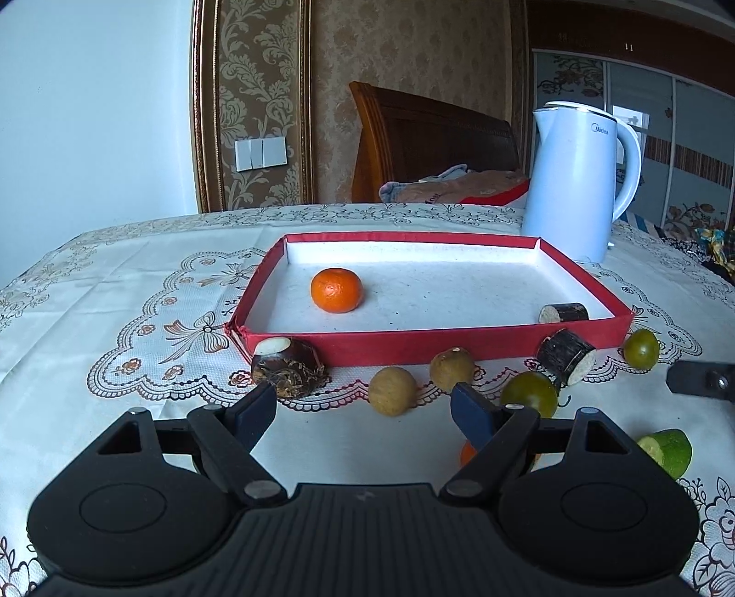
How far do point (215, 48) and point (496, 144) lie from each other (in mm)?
1976

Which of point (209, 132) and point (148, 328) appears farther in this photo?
point (209, 132)

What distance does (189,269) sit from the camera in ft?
1.255

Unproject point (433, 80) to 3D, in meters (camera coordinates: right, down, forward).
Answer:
(0.363, -1.175, 1.495)

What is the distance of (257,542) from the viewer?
0.044m

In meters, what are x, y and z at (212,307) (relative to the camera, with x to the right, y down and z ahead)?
(-0.141, 0.002, 0.298)

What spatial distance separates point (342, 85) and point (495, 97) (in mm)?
1641

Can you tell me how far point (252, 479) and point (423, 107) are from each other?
1.663 meters

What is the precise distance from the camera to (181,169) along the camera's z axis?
0.773 m

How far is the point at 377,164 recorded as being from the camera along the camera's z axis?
1188 mm

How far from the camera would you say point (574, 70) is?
2416mm

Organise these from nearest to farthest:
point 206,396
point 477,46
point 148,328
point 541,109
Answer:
point 206,396
point 148,328
point 541,109
point 477,46

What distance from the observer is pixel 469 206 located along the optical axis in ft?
2.203

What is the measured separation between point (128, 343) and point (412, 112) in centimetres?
145.0

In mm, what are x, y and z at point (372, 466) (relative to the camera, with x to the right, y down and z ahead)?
(4, 83, 163)

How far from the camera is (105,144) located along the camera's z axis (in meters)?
0.617

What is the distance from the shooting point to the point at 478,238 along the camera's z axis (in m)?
0.387

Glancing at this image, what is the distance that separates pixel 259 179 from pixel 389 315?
82.6 centimetres

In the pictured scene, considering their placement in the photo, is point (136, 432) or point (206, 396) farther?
point (206, 396)

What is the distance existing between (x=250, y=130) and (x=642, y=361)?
1012 millimetres

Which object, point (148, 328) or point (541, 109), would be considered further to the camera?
point (541, 109)

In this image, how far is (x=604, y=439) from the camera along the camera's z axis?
0.073m

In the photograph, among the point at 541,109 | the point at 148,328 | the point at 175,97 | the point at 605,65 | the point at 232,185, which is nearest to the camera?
the point at 148,328
